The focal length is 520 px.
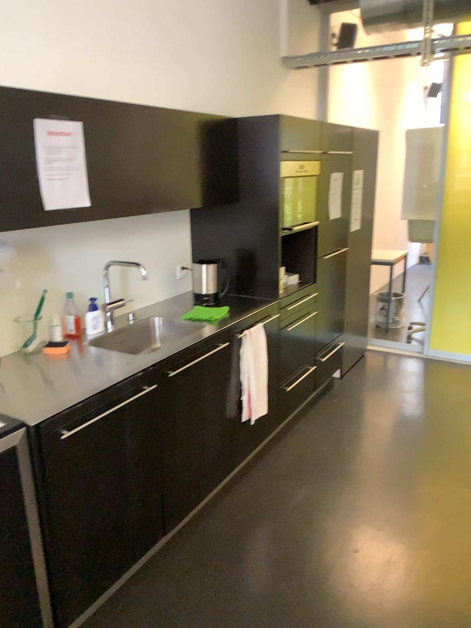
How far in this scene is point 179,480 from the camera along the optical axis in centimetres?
229

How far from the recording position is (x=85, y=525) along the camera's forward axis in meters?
1.79

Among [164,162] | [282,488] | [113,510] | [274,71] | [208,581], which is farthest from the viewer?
[274,71]

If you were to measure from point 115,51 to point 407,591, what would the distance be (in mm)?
2662

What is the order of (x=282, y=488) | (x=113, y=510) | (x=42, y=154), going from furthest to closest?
(x=282, y=488) > (x=113, y=510) > (x=42, y=154)

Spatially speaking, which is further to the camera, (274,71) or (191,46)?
(274,71)

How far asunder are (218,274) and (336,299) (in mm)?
1277

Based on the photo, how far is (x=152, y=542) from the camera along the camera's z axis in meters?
2.20

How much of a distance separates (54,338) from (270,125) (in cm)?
153

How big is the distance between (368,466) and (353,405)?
0.79 meters

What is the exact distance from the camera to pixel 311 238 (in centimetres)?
332

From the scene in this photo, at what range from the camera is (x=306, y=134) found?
3.12 metres

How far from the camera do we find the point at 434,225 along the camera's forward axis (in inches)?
166

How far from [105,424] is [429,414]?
2.44 meters

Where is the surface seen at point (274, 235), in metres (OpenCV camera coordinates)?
(0.22, -0.39, 2.85)

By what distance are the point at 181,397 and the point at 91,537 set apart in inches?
25.4

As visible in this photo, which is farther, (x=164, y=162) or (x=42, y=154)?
(x=164, y=162)

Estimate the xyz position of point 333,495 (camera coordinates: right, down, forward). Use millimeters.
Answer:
(500, 951, 2627)

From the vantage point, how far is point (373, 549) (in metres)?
2.25

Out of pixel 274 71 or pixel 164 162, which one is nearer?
pixel 164 162

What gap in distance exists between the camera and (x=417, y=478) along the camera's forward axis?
9.05 ft

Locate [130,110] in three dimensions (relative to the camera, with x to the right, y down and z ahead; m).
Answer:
(-0.42, -0.80, 2.11)

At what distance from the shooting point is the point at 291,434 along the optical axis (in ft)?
10.7
